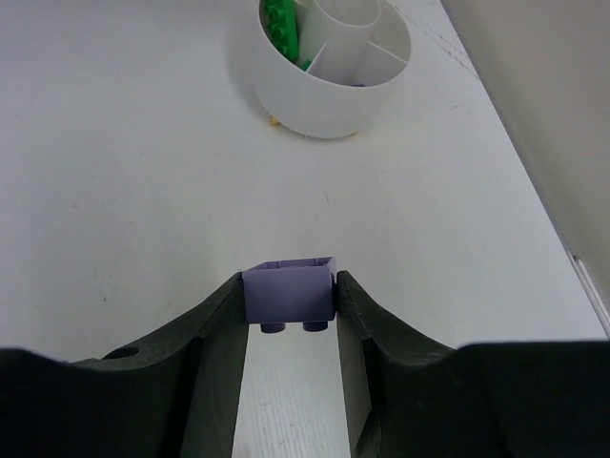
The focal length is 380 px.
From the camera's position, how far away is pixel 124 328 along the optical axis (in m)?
0.29

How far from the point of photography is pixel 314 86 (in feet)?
1.03

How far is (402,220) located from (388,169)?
0.202 ft

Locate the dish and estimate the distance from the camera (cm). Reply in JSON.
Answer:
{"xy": [328, 100], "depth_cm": 32.7}

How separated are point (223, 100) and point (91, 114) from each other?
4.91 inches

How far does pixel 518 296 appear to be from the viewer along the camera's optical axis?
1.291 feet

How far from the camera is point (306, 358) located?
0.31 meters

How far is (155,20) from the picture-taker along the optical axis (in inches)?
16.13

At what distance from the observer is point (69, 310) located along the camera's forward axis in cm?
28.3

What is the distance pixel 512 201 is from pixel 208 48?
1.282ft

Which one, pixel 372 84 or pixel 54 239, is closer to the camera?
pixel 54 239

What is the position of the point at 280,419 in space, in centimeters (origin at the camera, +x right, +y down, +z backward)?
(-2.0, 14.6, -29.2)

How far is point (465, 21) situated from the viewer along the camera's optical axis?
0.56 metres

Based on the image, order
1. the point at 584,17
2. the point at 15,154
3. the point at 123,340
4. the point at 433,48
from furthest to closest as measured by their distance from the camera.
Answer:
1. the point at 433,48
2. the point at 584,17
3. the point at 15,154
4. the point at 123,340

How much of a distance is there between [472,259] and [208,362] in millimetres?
370

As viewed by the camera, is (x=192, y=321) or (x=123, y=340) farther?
(x=123, y=340)

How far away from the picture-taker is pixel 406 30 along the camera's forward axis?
1.192 ft

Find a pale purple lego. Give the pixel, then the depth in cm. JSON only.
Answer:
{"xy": [289, 292], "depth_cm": 13.0}

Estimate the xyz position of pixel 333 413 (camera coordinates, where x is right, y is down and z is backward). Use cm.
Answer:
(2.1, 14.7, -30.3)
